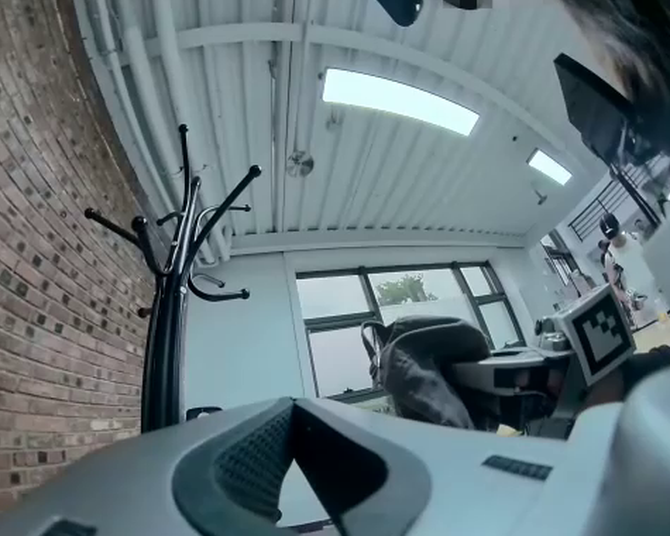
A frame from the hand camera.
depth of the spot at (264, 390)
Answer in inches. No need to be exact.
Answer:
Approximately 62 inches.
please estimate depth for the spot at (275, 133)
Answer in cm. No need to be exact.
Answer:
Around 154 centimeters.
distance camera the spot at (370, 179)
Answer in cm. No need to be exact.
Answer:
The depth is 220 centimeters.
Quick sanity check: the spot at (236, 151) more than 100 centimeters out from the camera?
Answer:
Yes
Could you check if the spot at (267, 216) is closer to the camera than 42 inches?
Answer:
No
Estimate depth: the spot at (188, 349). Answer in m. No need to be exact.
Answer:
Roughly 1.56 meters.
